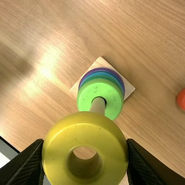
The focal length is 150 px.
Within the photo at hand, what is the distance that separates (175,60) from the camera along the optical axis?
0.266 m

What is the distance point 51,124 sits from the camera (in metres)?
0.306

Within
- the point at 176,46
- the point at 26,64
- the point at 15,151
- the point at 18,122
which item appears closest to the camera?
the point at 176,46

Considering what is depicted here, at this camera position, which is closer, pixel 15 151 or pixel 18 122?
pixel 18 122

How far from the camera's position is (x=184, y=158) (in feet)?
0.980

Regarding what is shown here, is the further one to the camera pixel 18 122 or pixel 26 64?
pixel 18 122

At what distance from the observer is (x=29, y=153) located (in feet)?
0.232

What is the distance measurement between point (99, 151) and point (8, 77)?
0.289 meters

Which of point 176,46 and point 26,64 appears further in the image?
point 26,64

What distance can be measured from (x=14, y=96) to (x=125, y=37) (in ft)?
0.806

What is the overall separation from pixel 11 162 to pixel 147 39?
26.8 cm

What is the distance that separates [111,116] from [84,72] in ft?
0.435

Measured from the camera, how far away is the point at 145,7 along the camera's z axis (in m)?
0.254

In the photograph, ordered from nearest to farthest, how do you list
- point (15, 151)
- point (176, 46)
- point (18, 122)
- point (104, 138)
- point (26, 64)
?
point (104, 138), point (176, 46), point (26, 64), point (18, 122), point (15, 151)

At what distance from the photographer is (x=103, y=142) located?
0.238 ft

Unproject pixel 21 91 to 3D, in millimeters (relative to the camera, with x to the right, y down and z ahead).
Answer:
(-146, -1, 298)

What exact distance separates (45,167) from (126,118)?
23.5 cm

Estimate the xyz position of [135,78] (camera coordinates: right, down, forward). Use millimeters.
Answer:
(77, -26, 277)

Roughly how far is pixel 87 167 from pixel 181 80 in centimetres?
25.3

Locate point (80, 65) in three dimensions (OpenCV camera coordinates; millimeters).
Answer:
(-24, -50, 280)

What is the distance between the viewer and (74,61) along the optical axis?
10.99 inches

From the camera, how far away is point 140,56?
269mm

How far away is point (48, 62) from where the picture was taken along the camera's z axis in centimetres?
28.3
